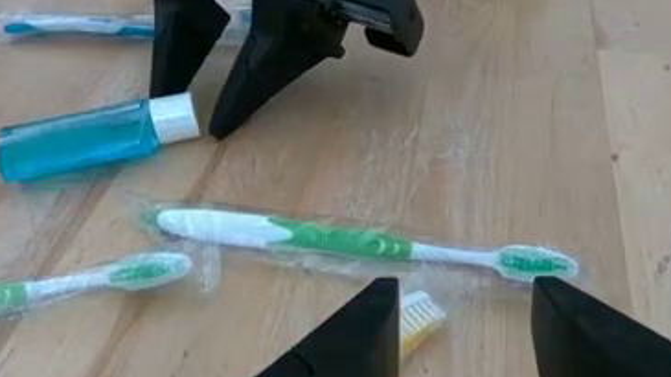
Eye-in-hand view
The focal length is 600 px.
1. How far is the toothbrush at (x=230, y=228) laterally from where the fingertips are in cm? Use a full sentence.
Relative to the jaws, the side-to-side position of the toothbrush at (x=230, y=228) is 8.5 centimeters to the left.
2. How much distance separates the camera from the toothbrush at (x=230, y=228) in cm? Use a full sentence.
The range from the camera to the toothbrush at (x=230, y=228) is 24.8 centimeters.
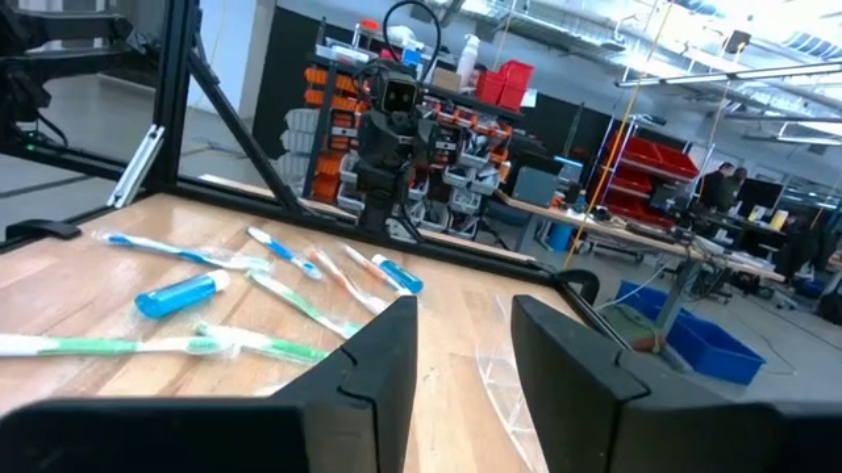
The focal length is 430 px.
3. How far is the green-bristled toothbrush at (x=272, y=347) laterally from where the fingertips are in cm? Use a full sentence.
Relative to the jaws, the side-to-side position of the green-bristled toothbrush at (x=272, y=347) is 15.1 centimeters to the left.
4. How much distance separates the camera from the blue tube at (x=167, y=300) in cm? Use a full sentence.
The range from the camera to the blue tube at (x=167, y=300) is 39.7 centimeters.
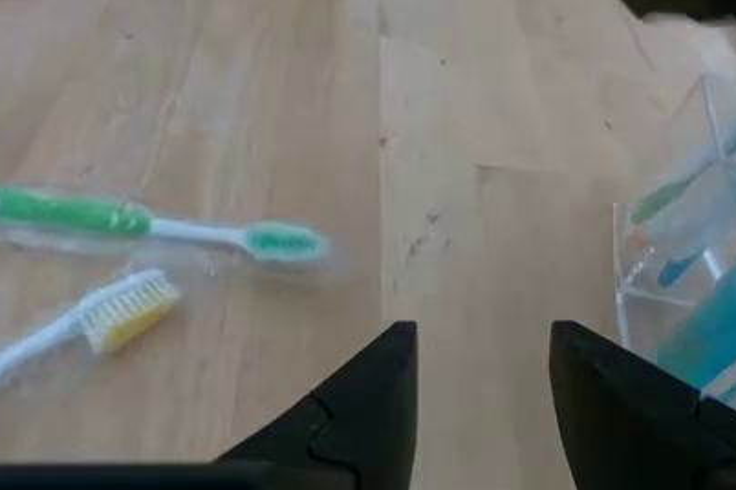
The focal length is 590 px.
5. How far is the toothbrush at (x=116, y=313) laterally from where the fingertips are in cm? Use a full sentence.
Relative to the jaws, the side-to-side position of the toothbrush at (x=116, y=313) is 10.8 centimeters to the left.
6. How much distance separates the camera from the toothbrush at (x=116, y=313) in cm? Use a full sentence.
The range from the camera to the toothbrush at (x=116, y=313) is 18.6 centimeters.
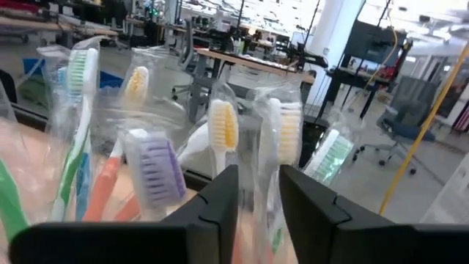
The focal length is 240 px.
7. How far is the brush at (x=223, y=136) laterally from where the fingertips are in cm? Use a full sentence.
Relative to the jaws, the side-to-side position of the brush at (x=223, y=136) is 1.7 centimeters to the left.
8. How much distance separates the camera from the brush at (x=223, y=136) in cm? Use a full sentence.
The range from the camera to the brush at (x=223, y=136) is 13.1 centimeters.
